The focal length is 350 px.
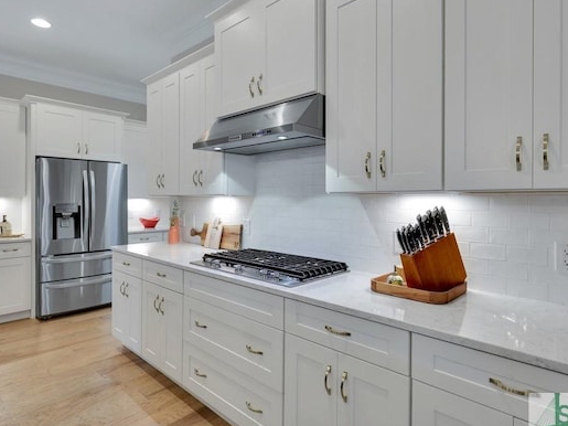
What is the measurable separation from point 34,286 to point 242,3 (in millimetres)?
3930

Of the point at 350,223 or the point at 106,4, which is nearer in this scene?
the point at 350,223

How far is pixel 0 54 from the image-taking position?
13.5ft

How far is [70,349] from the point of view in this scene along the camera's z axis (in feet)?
10.9

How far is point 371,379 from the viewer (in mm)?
1390

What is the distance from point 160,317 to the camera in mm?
2624

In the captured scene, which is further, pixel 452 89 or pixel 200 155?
pixel 200 155

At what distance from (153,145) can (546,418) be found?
133 inches

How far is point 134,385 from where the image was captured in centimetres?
267

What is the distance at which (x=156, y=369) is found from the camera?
292 cm

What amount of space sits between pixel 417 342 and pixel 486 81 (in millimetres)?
1049

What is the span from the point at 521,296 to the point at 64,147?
4.80m

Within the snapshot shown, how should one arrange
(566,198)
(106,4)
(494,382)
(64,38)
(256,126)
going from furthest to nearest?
(64,38) → (106,4) → (256,126) → (566,198) → (494,382)

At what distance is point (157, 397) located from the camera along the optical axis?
2.51 m

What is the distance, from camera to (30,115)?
13.4 ft

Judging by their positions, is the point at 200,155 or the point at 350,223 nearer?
the point at 350,223

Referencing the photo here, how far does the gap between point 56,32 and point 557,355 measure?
4680 millimetres

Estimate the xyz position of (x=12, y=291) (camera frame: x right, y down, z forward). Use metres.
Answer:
(-3.10, 0.90, 4.05)

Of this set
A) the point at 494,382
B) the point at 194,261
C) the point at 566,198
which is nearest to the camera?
the point at 494,382

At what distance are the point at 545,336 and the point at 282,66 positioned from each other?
1792 mm

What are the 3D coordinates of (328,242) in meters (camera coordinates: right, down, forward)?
(0.29, 0.19, 2.30)

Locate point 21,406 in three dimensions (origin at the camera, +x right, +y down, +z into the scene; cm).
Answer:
(-177, 131, 241)

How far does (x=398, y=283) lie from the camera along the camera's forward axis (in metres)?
1.67
